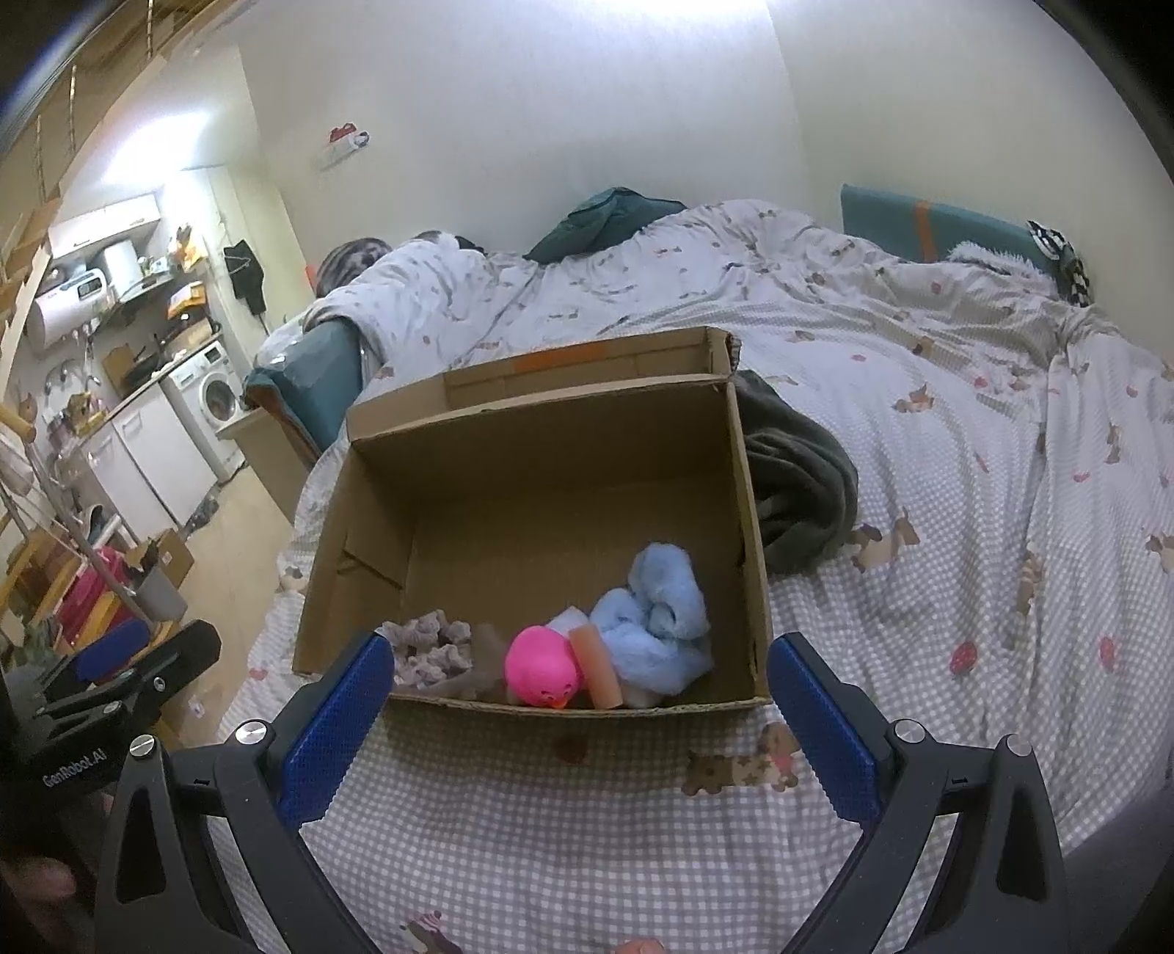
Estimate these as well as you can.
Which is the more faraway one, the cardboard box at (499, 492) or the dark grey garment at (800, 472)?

The cardboard box.

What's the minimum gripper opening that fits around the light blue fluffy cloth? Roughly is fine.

Roughly 62 mm.

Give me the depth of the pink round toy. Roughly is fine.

Roughly 231 mm.

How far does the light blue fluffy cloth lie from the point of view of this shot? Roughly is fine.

Roughly 262 mm.

